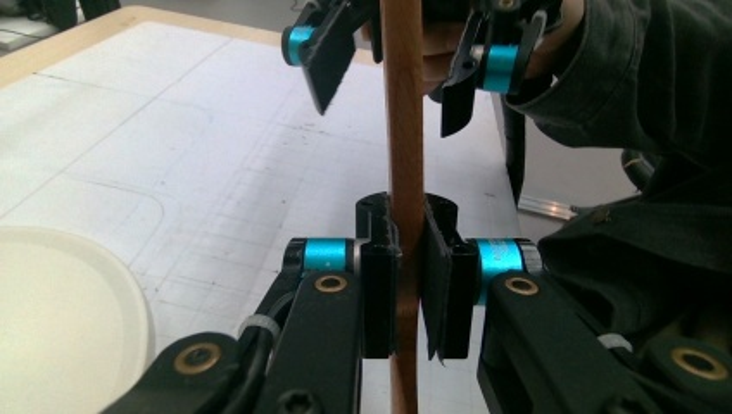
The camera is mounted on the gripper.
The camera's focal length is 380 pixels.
[INFO] farther from viewpoint point 501,157 vs point 625,135: point 501,157
[INFO] point 214,45 camera depth (cm): 50.3
[INFO] point 287,292/point 111,56 farther from lens: point 111,56
[INFO] camera depth of point 637,242 (cm): 30.3
